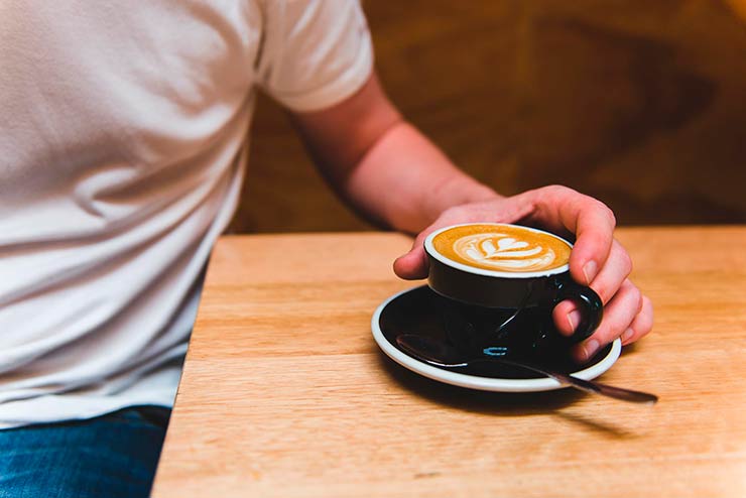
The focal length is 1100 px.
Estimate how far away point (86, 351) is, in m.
0.75
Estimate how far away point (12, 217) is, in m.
0.72
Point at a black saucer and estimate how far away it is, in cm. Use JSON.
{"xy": [430, 326], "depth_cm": 64.3}
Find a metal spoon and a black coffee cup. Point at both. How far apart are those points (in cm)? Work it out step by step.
Metal spoon: pixel (457, 360), depth ~ 59.5 cm
Black coffee cup: pixel (507, 299), depth ~ 58.0 cm
Difference across the image ~ 4.2 cm
Depth difference = 59.5 - 58.0 = 1.5 cm
Straight-line distance = sqrt(difference across the image**2 + depth difference**2) = sqrt(4.2**2 + 1.5**2) = 4.5 cm
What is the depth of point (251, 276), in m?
0.77
